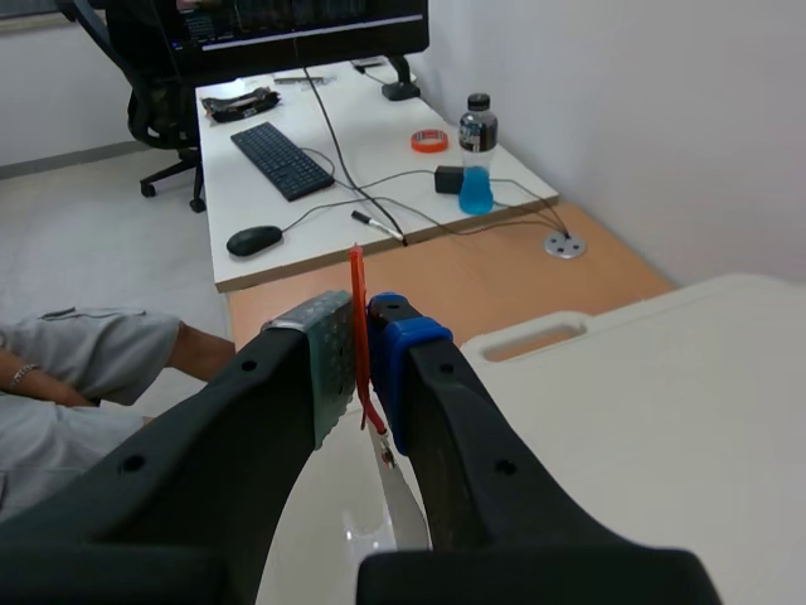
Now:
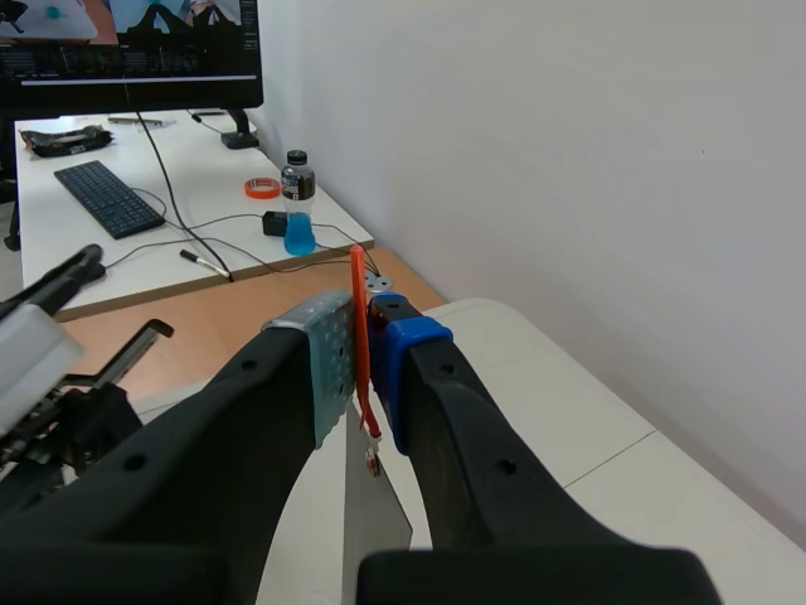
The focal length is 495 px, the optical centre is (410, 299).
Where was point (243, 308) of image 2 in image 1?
[420, 274]
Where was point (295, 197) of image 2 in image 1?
[475, 148]
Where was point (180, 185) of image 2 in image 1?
[347, 143]
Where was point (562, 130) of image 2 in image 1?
out of view
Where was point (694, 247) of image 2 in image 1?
out of view
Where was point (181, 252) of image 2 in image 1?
[353, 214]
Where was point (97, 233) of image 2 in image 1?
[273, 196]
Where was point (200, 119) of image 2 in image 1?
[364, 70]
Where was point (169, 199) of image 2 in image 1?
[337, 158]
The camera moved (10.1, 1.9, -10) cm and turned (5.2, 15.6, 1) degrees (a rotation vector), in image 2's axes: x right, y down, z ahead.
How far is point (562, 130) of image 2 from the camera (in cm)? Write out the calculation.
Match in image 1: out of view, so can't triangulate
Estimated depth: about 68.2 cm
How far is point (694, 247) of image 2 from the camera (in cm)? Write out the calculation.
Match in image 1: out of view, so can't triangulate
Estimated depth: about 57.5 cm
